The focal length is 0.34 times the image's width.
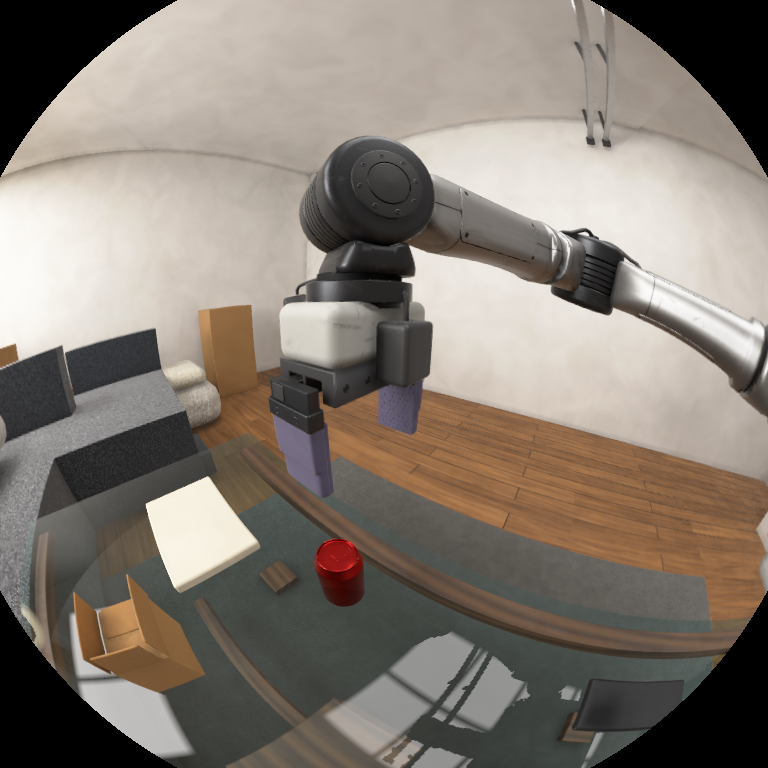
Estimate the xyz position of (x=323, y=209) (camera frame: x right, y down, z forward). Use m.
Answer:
(-0.032, -0.093, 0.117)

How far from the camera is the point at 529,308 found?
1798 mm

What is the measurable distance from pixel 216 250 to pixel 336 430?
7.662 feet

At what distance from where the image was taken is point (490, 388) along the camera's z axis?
217.8 centimetres

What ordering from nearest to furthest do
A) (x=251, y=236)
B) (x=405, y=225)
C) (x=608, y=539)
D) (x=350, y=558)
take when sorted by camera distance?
(x=405, y=225), (x=350, y=558), (x=608, y=539), (x=251, y=236)

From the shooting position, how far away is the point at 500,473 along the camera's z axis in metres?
1.326

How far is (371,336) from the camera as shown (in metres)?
0.144

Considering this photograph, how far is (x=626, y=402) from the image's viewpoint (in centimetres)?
144.1

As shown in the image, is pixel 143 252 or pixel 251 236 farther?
pixel 251 236

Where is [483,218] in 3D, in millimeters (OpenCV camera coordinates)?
(76, -127, 164)

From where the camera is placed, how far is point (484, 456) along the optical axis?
1.493 metres

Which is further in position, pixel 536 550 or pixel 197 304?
pixel 197 304

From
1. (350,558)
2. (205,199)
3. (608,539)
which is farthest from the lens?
(205,199)

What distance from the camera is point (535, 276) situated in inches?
9.19

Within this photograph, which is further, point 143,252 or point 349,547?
point 143,252

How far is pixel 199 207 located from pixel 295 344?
3.127 m

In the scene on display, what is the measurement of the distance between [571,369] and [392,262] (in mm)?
2146

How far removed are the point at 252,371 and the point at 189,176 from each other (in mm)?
2320

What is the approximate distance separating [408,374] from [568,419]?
225.9 centimetres

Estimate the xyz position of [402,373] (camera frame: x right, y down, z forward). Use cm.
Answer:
(1.0, -0.6, 14.2)

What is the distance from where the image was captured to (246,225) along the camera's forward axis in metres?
2.352

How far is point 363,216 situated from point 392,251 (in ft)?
0.088

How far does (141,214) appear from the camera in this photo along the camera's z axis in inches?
53.43
